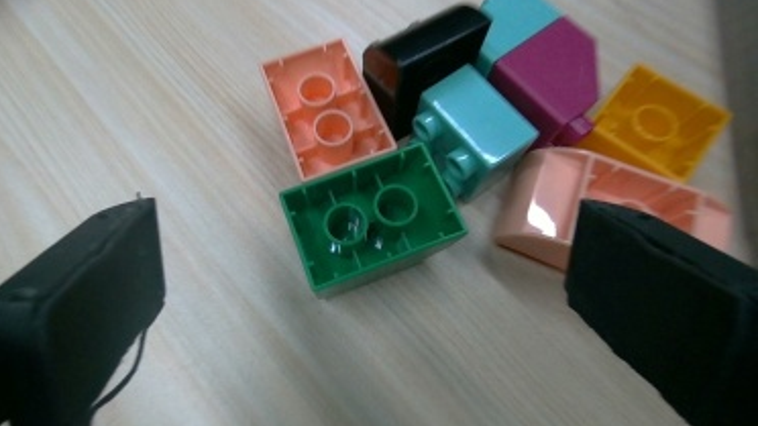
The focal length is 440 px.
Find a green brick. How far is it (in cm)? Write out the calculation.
Pixel: (371, 215)
Edge pixels: (298, 246), (447, 191)
Span in the image = sqrt((447 - 298)^2 + (246 - 191)^2) = 159 px
True span ≈ 4.7 cm
Distance from the camera = focal length * true span / span in the image = 440 * 4.7 / 159 = 13.0 cm
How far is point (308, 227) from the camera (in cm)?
13.4
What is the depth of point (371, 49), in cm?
13.4
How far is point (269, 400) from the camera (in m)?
0.135
